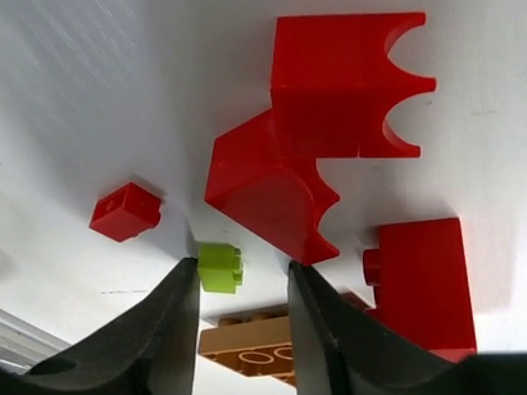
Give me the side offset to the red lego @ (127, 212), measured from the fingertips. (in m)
0.026 meters to the left
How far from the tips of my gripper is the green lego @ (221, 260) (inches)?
0.4 inches
